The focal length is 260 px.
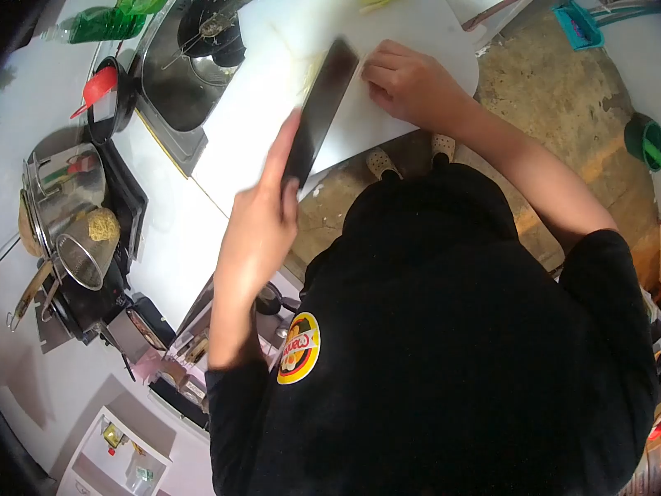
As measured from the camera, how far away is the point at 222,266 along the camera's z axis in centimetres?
22.3

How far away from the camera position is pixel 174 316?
0.696m

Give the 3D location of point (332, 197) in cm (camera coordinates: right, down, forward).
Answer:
(0.9, -26.3, 131.3)

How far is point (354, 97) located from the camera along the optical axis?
24.9 cm

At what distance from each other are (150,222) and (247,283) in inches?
18.22

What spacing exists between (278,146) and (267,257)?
3.76 inches

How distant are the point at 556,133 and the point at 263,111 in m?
1.291

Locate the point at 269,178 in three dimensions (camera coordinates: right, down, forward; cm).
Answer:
(-5.2, -5.8, 20.6)

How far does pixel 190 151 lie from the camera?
38.2cm

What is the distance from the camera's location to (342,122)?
0.268 meters

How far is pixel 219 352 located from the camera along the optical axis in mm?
263

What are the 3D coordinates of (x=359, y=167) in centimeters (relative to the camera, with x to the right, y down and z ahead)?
(13.6, -38.4, 117.3)

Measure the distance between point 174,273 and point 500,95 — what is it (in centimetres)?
137.9

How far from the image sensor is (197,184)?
0.398 meters

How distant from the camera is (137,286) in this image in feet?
2.290

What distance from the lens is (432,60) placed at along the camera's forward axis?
0.584 ft

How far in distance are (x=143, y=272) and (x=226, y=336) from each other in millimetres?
606
